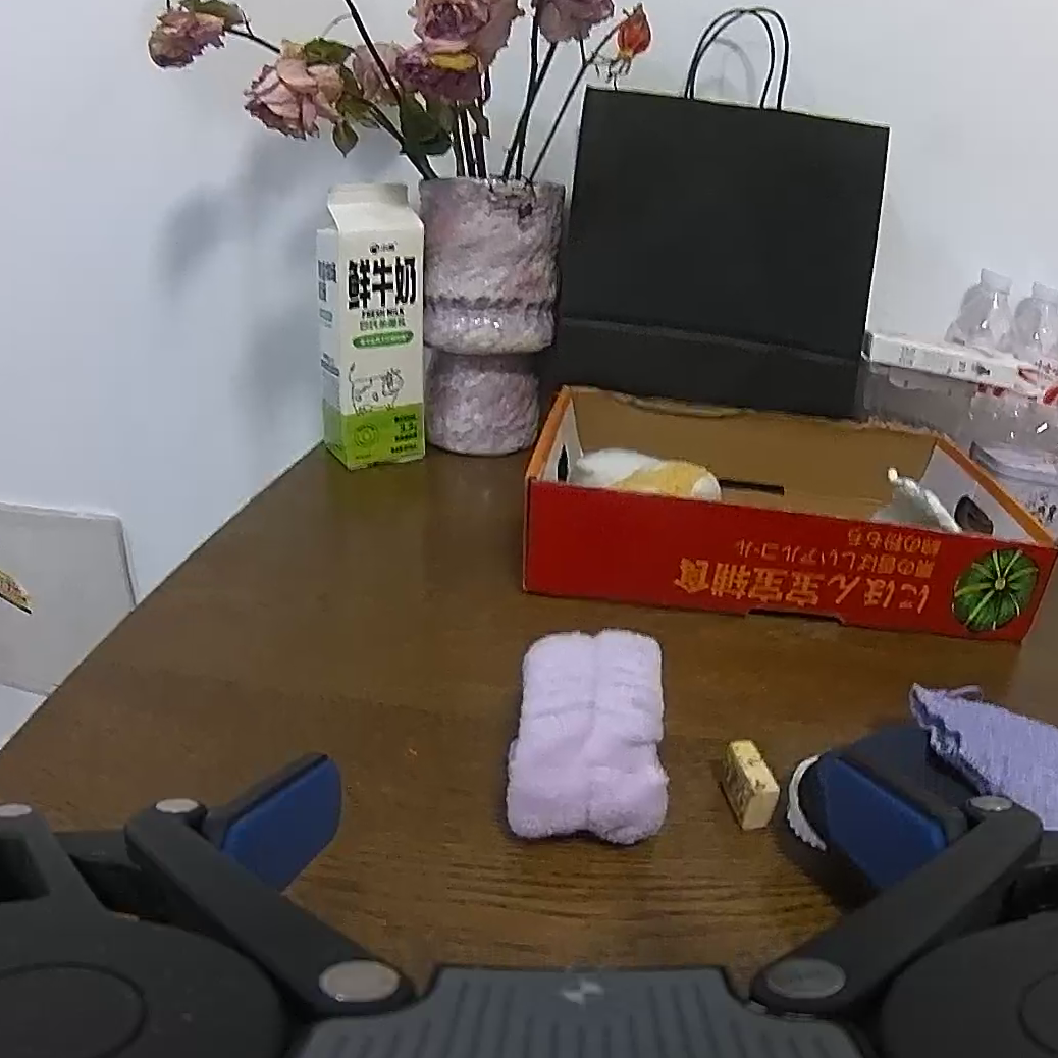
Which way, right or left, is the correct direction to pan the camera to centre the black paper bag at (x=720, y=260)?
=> Right
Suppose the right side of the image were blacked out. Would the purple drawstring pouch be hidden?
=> Yes
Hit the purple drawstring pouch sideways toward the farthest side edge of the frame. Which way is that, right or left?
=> Left
